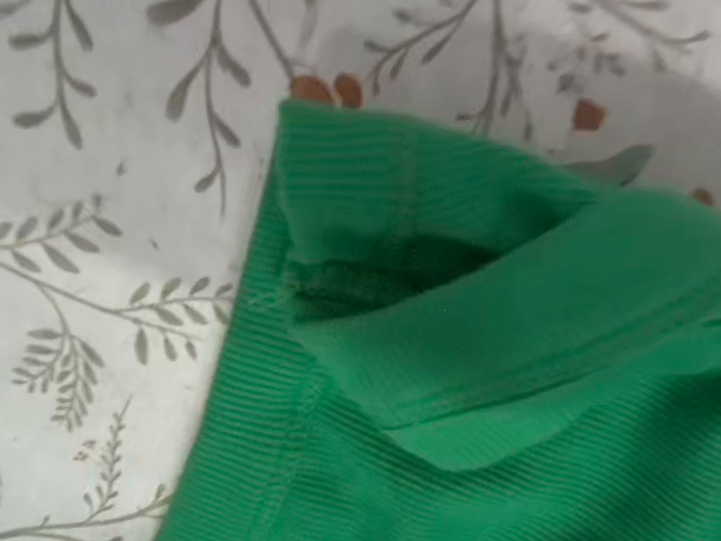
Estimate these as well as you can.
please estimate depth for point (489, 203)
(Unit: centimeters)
11.9 centimetres
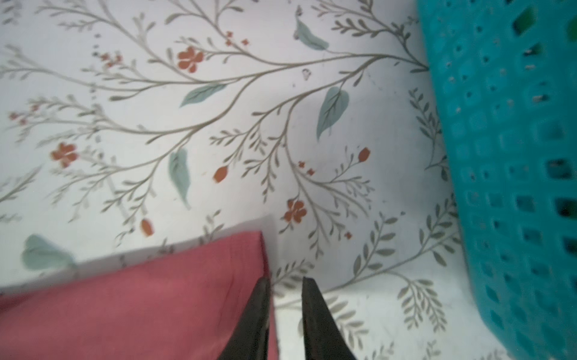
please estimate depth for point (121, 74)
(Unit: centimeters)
12.2 centimetres
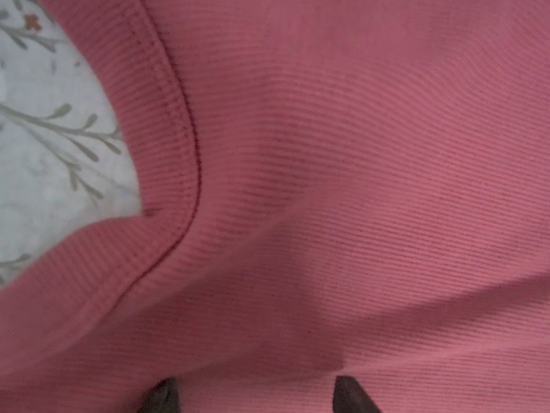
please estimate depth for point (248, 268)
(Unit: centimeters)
9.1 centimetres
